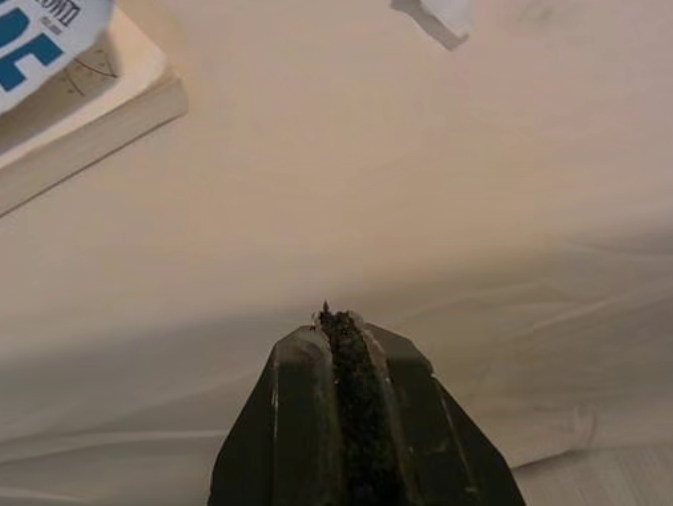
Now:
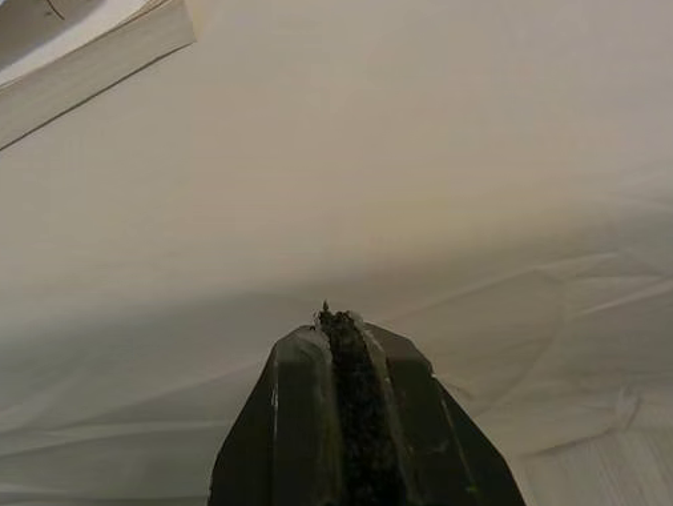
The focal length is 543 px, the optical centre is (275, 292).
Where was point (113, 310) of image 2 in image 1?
[122, 333]
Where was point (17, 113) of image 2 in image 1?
[45, 172]
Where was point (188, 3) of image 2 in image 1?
[185, 82]
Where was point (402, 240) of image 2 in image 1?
[357, 274]
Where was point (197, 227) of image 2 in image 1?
[192, 264]
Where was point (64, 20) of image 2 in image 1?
[84, 97]
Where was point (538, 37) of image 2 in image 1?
[466, 111]
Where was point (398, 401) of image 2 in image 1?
on the gripper
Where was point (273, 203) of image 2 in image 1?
[253, 244]
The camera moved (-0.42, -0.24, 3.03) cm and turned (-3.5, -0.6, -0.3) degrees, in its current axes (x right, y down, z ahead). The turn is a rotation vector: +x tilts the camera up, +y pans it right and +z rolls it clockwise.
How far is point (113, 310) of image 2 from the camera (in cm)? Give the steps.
In image 1: (122, 333)
Lens distortion: small
Without the rotation = (122, 333) rotated by (3.5, 0.6, 0.3) degrees = (128, 299)
Disparity in x = 128 − 113 = 15 px
Pixels from centre = 128 − 275 = -147 px
Depth = (focal length × move right − pixels from centre × move ahead) / disparity = (543 × (-0.42) − (-147) × 3.03) / 15 = (-228.06 − (-445.41)) / 15 = 217.35 / 15 = 14.5 cm
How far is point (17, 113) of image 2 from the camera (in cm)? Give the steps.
In image 1: (45, 172)
Lens distortion: small
Without the rotation = (45, 172) rotated by (3.5, 0.6, 0.3) degrees = (49, 136)
Disparity in x = 49 − 17 = 32 px
Pixels from centre = 49 − 275 = -226 px
Depth = (focal length × move right − pixels from centre × move ahead) / disparity = (543 × (-0.42) − (-226) × 3.03) / 32 = (-228.06 − (-684.78)) / 32 = 456.72 / 32 = 14.3 cm
